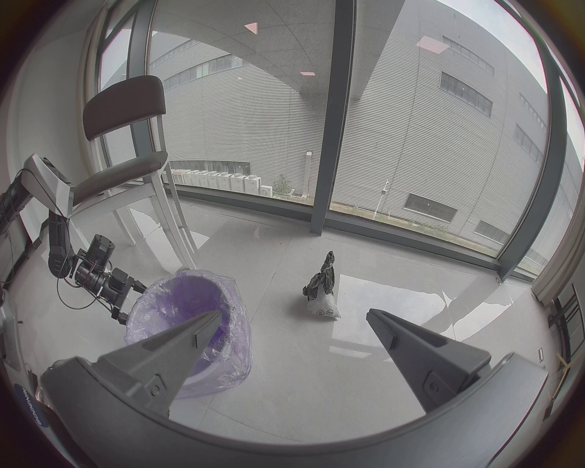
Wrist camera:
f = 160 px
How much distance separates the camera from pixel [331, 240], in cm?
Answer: 77.5
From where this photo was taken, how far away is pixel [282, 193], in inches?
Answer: 36.2
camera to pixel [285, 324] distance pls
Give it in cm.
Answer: 46.6
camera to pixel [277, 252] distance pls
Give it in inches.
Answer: 27.8
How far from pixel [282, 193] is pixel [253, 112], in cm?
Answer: 47.8
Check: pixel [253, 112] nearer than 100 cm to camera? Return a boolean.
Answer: true
